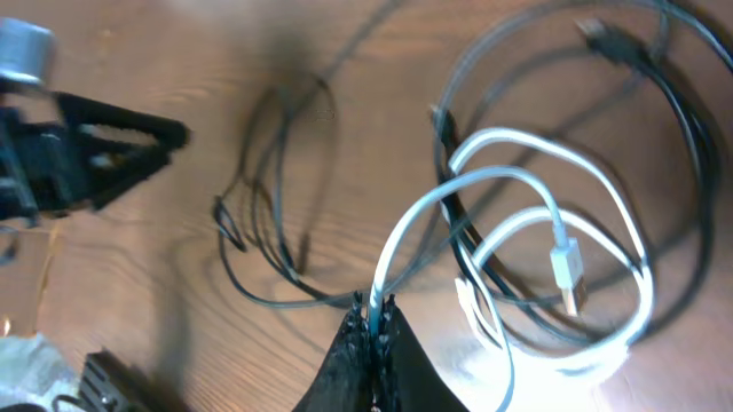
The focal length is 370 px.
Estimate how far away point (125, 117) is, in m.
0.246
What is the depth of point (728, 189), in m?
0.175
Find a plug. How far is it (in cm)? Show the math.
Pixel: (566, 258)
Opposite edges: (563, 246), (577, 315)
Span in pixels = sqrt((577 - 563)^2 + (315 - 246)^2) = 70 px
Actual span: about 3.8 cm
Depth = focal length * actual span / span in pixels = 370 * 3.8 / 70 = 20.1 cm
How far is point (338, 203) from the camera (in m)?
0.321
